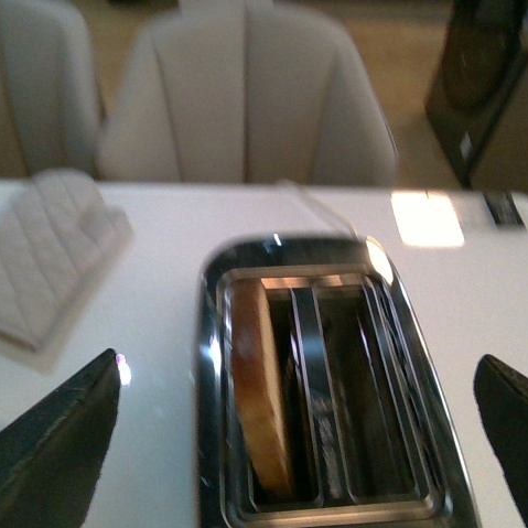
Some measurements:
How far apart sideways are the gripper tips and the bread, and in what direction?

1.0 centimetres left or so.

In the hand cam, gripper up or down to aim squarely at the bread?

Go down.

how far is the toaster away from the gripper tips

My estimate: 19.2 centimetres.

